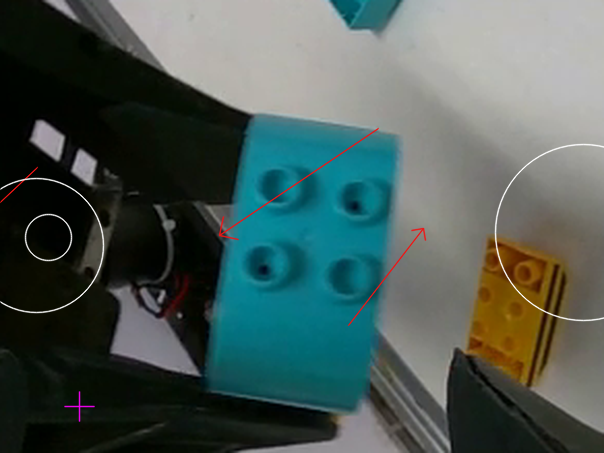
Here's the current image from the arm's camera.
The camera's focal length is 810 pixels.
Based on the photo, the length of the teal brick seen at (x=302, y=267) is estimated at 6.0 cm.
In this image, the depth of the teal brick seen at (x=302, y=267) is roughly 16.4 cm.
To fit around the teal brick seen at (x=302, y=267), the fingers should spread 3.2 cm.
